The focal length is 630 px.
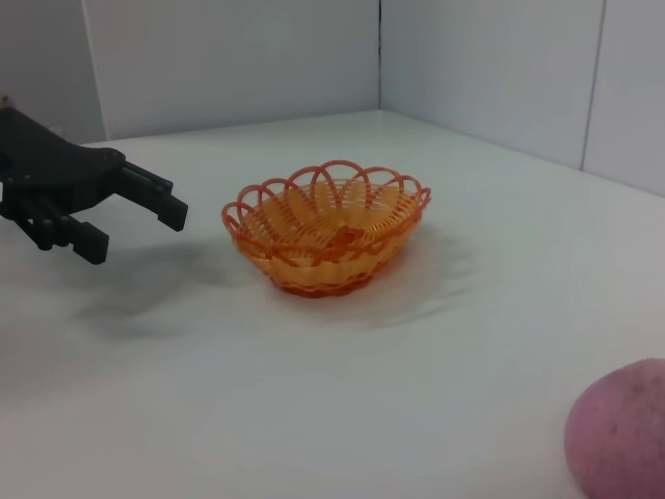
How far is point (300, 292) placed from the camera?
397mm

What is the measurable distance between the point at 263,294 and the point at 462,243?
6.34 inches

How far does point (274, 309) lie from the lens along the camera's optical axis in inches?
15.17

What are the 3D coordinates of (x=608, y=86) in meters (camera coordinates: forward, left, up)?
(0.579, -0.245, 0.150)

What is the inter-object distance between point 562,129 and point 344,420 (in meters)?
0.463

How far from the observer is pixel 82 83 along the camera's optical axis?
2.619 ft

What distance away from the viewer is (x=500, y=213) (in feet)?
1.737

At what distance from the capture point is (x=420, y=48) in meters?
0.829

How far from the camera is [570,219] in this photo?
0.510 m

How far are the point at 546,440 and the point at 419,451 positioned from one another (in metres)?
0.055

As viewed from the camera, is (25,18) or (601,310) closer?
(601,310)

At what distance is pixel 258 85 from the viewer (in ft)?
2.835

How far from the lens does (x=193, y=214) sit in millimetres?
545

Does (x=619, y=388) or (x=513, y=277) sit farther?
(x=513, y=277)

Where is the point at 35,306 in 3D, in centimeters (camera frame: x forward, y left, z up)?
(39.6, 18.9, -3.4)

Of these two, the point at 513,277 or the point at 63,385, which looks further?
the point at 513,277

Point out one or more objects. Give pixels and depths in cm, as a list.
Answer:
- basket (327,224): 47.2 cm
- peach (620,438): 22.2 cm

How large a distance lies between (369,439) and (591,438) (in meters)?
0.092
